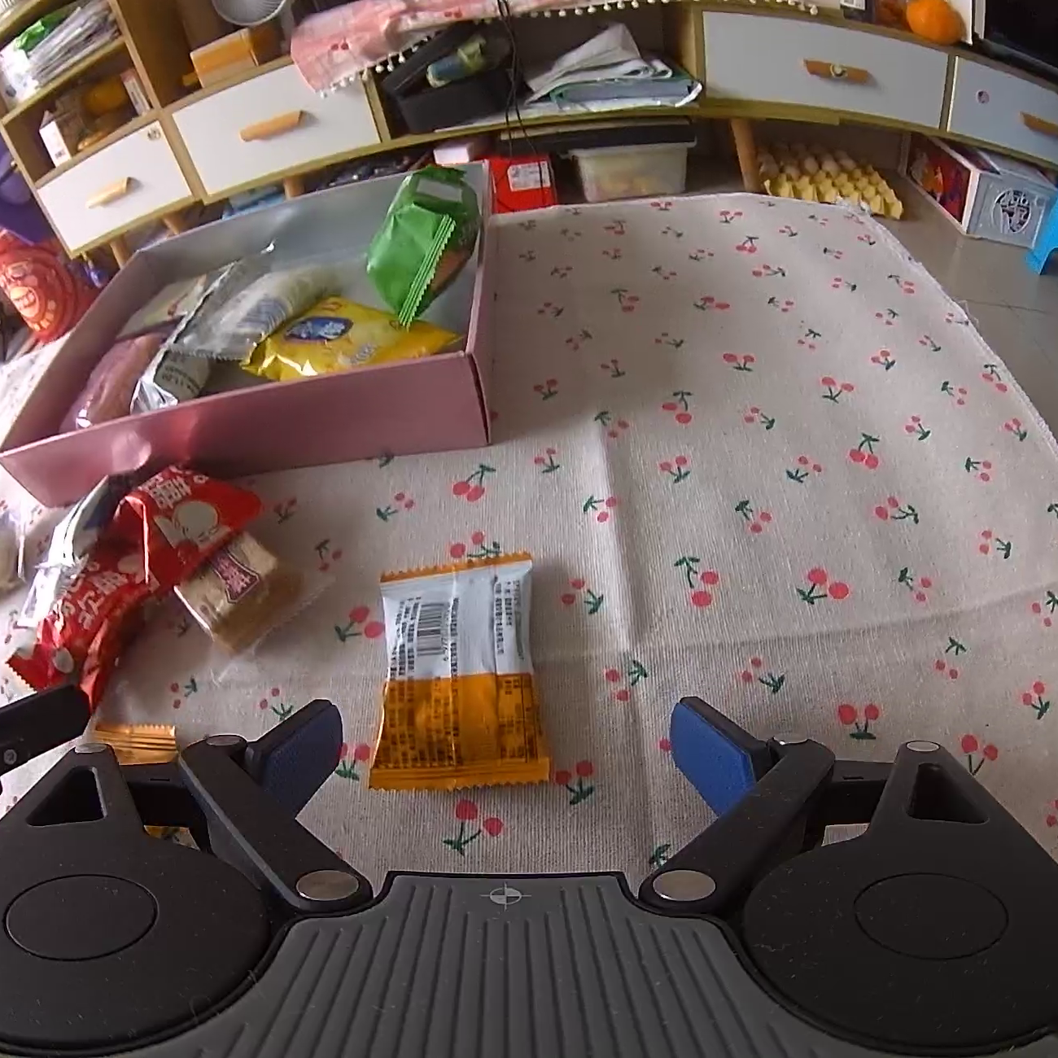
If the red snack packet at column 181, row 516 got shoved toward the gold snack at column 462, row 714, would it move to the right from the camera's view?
Yes.

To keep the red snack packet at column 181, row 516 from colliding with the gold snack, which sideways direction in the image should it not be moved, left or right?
Right.

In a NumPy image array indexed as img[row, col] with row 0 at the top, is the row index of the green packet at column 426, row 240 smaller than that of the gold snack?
Yes.

